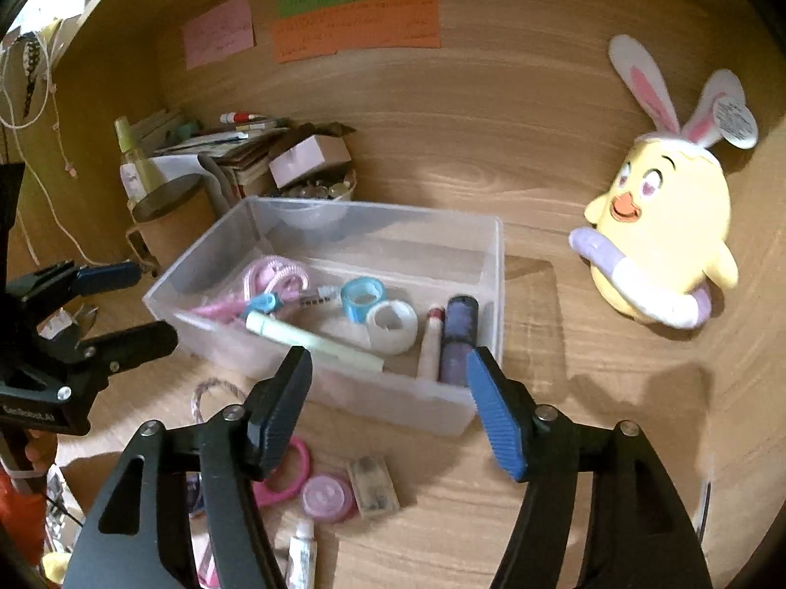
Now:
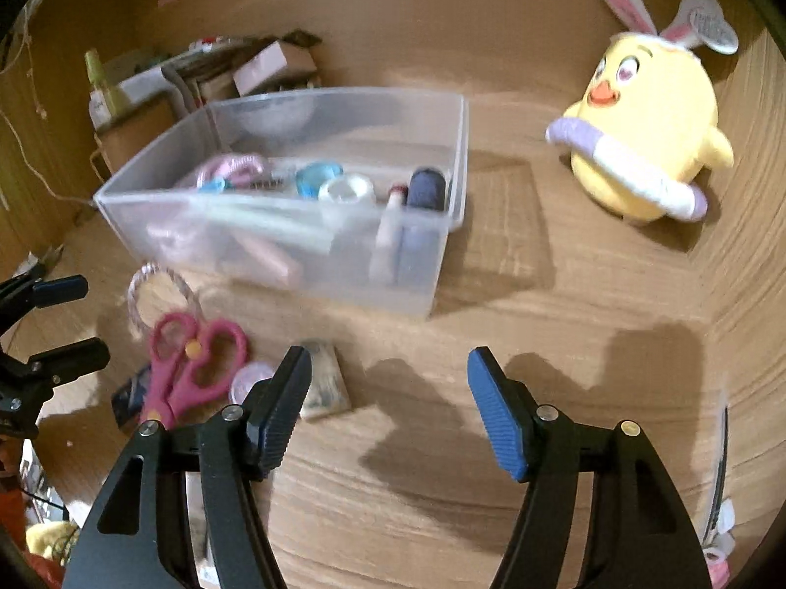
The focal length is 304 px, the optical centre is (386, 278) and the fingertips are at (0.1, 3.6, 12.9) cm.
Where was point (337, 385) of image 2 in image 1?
[390, 493]
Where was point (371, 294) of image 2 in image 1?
[415, 414]
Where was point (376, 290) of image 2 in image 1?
[419, 411]
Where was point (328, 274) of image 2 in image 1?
[378, 396]
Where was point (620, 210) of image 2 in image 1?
[631, 314]
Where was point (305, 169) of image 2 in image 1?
[349, 283]
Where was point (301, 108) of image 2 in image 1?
[340, 214]
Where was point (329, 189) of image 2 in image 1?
[376, 316]
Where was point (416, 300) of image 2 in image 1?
[453, 420]
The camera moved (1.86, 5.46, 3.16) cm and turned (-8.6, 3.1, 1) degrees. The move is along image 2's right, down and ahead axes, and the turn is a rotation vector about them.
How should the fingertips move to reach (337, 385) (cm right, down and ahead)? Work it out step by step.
Same point in image 1: (390, 493)
Lens distortion: too large to triangulate
Estimated depth ≈ 13.3 cm
Right of the camera ≈ -2.3 cm
Down from the camera ≈ 4.9 cm
Offset = (right, down, depth) - fingertips = (-2.3, 4.9, 13.3) - (0.1, 3.6, 12.9) = (-2.4, 1.3, 0.4) cm
Between the fingers? maybe
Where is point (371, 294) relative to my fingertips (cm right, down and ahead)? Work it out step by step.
Same point in image 1: (415, 414)
Lens distortion: too large to triangulate
Estimated depth ≈ 15.9 cm
Right of the camera = (x - centre x) × depth / focal length = (371 - 386) × 15.9 / 304 = -0.8 cm
Down from the camera = (y - centre y) × depth / focal length = (294 - 278) × 15.9 / 304 = 0.8 cm
Offset = (right, down, depth) - fingertips = (-0.8, 0.8, 15.9) - (0.1, 3.6, 12.9) = (-0.9, -2.8, 3.0) cm
Between the fingers? no
